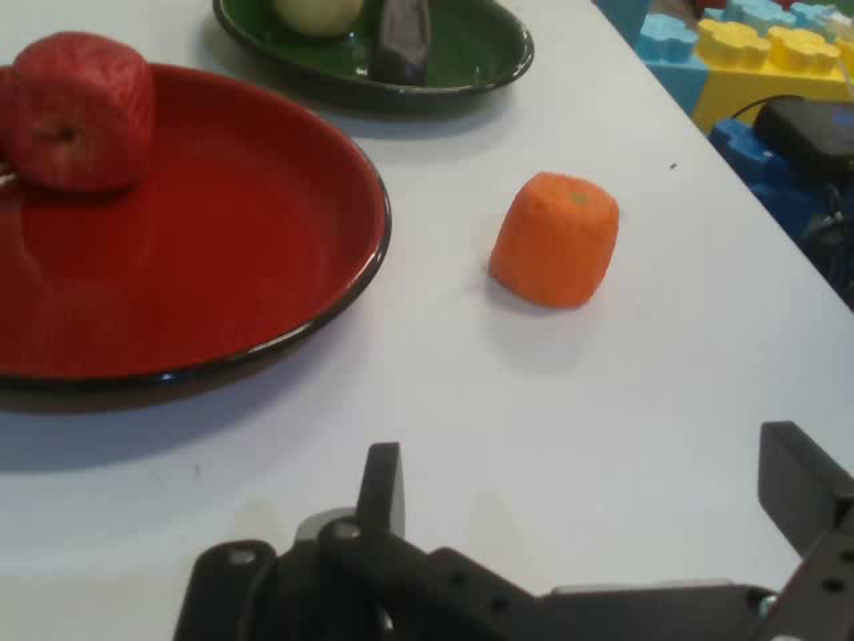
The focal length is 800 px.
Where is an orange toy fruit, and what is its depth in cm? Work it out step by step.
Location: (555, 241)
Edges: (532, 303), (581, 179)
Apparent size = sqrt((581 - 532)**2 + (303 - 179)**2) = 133 px
Physical size ~ 6.8 cm
Distance from the camera = focal length * physical size / apparent size = 800 * 6.8 / 133 = 40.9 cm
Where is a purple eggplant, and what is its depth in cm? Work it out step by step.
Location: (399, 39)
Edges: (378, 38), (430, 44)
Apparent size = sqrt((430 - 378)**2 + (44 - 38)**2) = 52 px
Physical size ~ 3.4 cm
Distance from the camera = focal length * physical size / apparent size = 800 * 3.4 / 52 = 52.3 cm
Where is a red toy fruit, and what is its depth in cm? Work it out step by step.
Location: (75, 110)
Edges: (78, 32), (78, 192)
Apparent size = 192 - 32 = 160 px
Physical size ~ 7.5 cm
Distance from the camera = focal length * physical size / apparent size = 800 * 7.5 / 160 = 37.5 cm
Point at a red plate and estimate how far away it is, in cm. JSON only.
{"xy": [200, 254], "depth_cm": 38.2}
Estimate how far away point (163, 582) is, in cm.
26.1
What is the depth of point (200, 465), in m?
0.297
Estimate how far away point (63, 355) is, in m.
0.318
